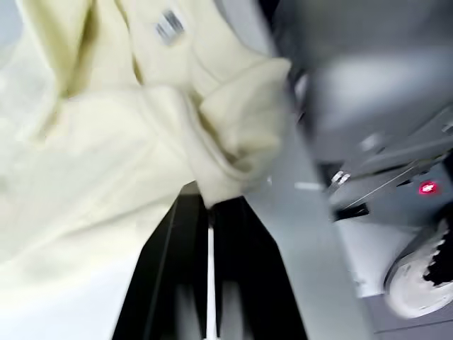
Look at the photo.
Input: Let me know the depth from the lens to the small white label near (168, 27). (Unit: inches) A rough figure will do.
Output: 5 in.
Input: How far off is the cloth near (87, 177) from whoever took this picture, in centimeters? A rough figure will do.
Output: 14 cm.
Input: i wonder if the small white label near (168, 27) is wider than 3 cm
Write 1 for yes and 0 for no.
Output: 0
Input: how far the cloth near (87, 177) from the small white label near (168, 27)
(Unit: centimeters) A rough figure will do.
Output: 11 cm.
